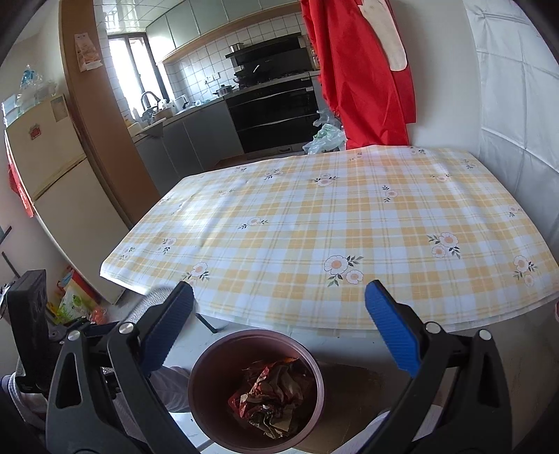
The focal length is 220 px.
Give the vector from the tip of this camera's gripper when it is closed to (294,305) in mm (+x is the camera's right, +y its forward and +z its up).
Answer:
(20, 172, -84)

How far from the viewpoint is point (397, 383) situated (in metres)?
0.468

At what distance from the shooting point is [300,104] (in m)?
1.851

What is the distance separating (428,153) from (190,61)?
3042 millimetres

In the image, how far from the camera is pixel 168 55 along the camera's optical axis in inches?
72.32

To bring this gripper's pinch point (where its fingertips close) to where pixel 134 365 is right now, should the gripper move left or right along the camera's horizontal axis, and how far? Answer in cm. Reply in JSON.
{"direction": "left", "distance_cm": 4.8}

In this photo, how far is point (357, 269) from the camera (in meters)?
0.319

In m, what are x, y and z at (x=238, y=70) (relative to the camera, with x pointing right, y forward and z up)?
(-0.508, 2.075, 1.851)

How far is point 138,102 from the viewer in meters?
1.856

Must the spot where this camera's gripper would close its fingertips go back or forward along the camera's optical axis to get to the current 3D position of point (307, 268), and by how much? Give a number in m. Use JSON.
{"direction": "forward", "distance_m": 0.222}

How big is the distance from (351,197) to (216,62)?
2788 millimetres

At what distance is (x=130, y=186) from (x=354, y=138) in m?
1.368

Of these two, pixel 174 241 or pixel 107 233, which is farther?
pixel 107 233

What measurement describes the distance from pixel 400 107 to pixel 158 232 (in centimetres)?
83.0

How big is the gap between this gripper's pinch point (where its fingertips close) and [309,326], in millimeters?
177

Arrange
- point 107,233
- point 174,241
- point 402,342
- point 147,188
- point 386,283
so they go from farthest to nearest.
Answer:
point 147,188 → point 107,233 → point 174,241 → point 386,283 → point 402,342

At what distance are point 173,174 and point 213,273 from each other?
1627 mm

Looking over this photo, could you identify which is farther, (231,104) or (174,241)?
(231,104)

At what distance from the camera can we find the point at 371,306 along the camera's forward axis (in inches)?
4.03

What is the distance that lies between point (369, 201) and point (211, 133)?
2249 mm

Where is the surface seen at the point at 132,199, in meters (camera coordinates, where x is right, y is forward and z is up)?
(-1.005, 1.206, 0.165)

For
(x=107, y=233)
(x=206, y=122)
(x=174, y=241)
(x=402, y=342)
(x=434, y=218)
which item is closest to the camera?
(x=402, y=342)

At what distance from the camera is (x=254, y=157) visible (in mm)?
2313

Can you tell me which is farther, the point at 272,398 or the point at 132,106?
the point at 132,106

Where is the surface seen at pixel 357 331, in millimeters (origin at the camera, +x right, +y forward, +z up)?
(103, 247, -143)

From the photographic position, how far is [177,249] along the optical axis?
0.495m

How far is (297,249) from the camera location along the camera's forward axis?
39.2 centimetres
